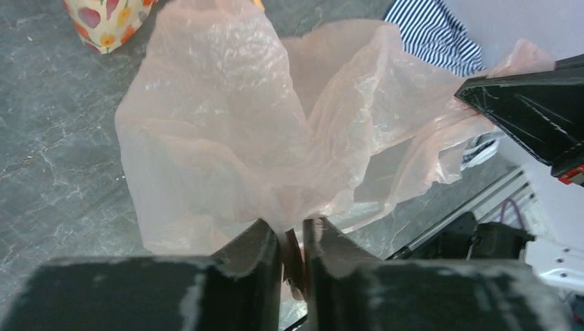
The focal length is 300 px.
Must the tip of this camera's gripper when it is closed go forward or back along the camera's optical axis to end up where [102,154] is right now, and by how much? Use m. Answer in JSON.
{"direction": "forward", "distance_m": 0.233}

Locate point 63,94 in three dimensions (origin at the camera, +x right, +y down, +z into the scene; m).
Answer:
(-0.299, -0.093, 0.378)

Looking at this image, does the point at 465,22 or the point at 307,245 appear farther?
the point at 465,22

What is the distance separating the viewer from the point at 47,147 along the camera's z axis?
36.2cm

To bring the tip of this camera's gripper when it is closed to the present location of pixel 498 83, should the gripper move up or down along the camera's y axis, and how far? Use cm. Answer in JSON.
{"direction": "up", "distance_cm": 7.6}

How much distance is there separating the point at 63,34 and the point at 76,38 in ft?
0.05

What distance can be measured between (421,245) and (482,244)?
10.8 centimetres

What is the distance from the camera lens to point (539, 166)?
666 millimetres

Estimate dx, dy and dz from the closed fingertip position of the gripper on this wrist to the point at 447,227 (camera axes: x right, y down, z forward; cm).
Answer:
(29.1, 9.9, 41.7)

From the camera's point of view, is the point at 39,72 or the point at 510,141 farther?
the point at 510,141

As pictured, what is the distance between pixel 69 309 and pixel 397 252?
553 mm

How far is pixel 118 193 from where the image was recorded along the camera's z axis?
1.253 feet

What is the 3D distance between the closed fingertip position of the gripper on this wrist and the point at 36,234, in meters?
0.37

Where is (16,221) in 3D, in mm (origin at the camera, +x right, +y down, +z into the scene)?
(-323, 63, 340)

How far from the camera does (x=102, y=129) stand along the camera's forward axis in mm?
387

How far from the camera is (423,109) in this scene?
23.6cm

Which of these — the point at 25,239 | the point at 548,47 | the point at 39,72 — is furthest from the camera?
the point at 548,47

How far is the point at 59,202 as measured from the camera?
358 millimetres

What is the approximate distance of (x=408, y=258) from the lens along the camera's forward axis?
0.53 m

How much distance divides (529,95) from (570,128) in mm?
33

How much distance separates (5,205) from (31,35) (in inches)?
8.44

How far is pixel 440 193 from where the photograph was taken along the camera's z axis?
58.4 cm

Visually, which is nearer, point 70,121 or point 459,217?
point 70,121

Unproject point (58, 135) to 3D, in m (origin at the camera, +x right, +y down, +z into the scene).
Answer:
(-0.298, -0.039, 0.368)

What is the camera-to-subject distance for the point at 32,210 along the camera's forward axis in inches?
13.68

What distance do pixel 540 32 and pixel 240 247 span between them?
73.1 centimetres

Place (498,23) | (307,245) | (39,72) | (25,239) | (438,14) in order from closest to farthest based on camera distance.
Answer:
(307,245)
(25,239)
(39,72)
(498,23)
(438,14)
